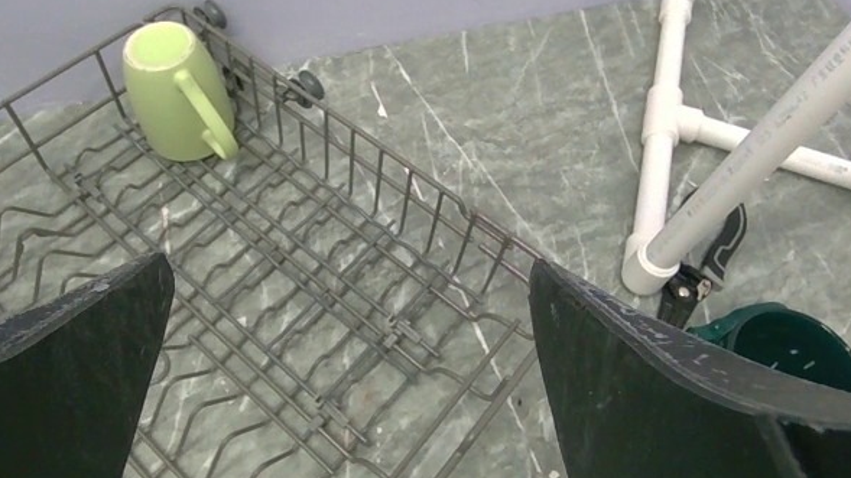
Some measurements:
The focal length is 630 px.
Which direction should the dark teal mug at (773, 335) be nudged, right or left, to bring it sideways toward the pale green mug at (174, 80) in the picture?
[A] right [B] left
B
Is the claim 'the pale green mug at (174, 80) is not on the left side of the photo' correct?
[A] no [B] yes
A
